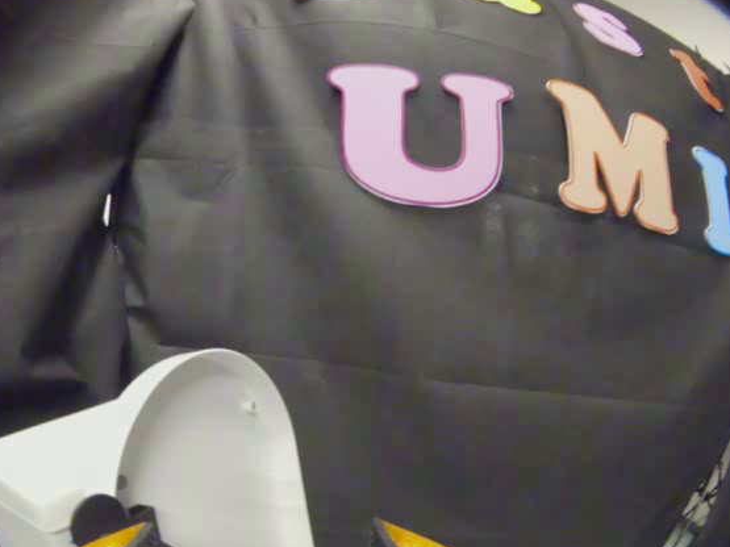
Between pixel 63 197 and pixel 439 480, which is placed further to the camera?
pixel 439 480

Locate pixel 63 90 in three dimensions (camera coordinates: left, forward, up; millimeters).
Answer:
(384, 447, 332)

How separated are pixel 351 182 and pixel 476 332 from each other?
0.34 meters

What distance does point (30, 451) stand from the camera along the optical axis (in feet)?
0.79

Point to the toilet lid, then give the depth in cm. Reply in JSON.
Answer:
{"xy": [215, 483], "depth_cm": 37.0}

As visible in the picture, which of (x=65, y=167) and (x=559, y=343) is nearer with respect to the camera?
(x=65, y=167)

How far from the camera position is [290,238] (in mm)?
695

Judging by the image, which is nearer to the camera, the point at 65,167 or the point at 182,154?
the point at 65,167

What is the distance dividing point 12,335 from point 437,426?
65.6 centimetres

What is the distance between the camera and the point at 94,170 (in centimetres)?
54.4

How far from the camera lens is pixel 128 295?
64.1 centimetres

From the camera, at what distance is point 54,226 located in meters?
0.47

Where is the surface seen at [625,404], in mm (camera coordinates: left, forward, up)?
(-521, 693, -243)

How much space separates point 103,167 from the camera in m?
0.56

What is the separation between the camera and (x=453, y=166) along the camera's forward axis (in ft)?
2.28

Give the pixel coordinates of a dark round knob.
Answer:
(95, 518)

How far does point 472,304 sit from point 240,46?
68.9 cm

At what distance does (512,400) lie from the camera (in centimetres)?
68.6

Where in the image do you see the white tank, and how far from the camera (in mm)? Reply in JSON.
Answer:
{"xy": [32, 485], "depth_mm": 193}

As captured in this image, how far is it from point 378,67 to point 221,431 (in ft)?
2.33
